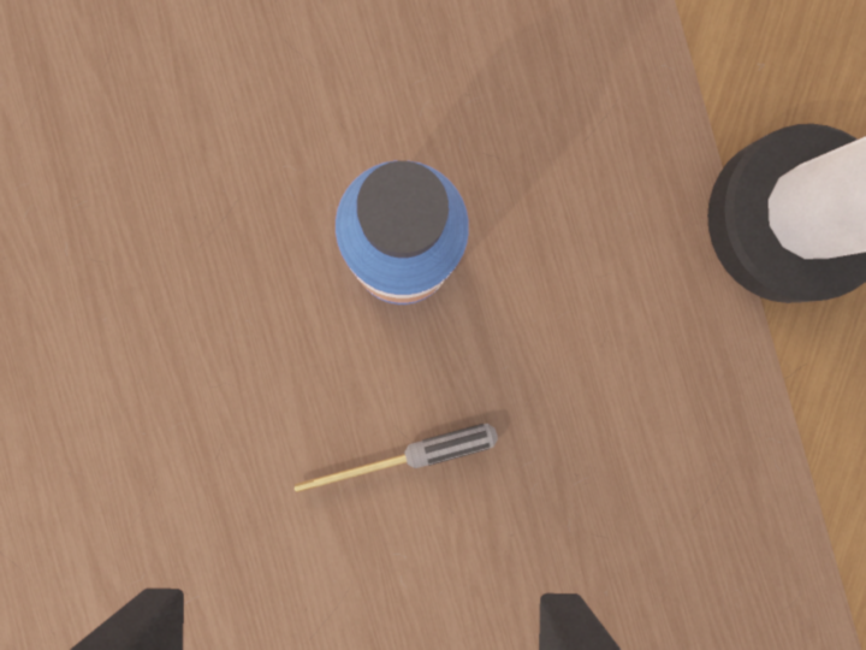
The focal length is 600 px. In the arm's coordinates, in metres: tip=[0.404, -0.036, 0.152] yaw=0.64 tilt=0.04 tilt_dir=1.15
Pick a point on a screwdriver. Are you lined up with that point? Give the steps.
Screwdriver: pixel (421, 454)
Where the gripper would land: (386, 445)
Error right in the picture ≈ 0.017 m
Error up in the picture ≈ -0.003 m
Picture right, in the arm's axes = (cos(yaw), sin(yaw)) = (cos(0.64), sin(0.64)) = (0.802, 0.597)
Picture up, in the arm's axes = (-sin(yaw), cos(yaw)) = (-0.597, 0.802)
Move = error right × picture right + error up × picture up = 0.017 × (0.802, 0.597) + (-0.003) × (-0.597, 0.802) = (0.015, 0.008) m
New position = tip + move = (0.404, -0.036) + (0.015, 0.008) = (0.419, -0.028) m
Length of the move = √(0.015² + 0.008²) = 0.017 m
Lined up (within 0.02 m)? 0.017 < 0.02, so yes
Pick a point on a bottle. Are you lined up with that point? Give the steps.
Bottle: pixel (402, 230)
Where the gripper would land: (386, 445)
Error right in the picture ≈ 0.005 m
Error up in the picture ≈ 0.089 m
Picture right, in the arm's axes = (cos(yaw), sin(yaw)) = (cos(0.64), sin(0.64)) = (0.802, 0.597)
Picture up, in the arm's axes = (-sin(yaw), cos(yaw)) = (-0.597, 0.802)
Move = error right × picture right + error up × picture up = 0.005 × (0.802, 0.597) + 0.089 × (-0.597, 0.802) = (-0.049, 0.074) m
New position = tip + move = (0.404, -0.036) + (-0.049, 0.074) = (0.355, 0.038) m
Length of the move = √((-0.049)² + 0.074²) = 0.089 m
Lined up (within 0.02 m)? 0.089 ≥ 0.02, so no
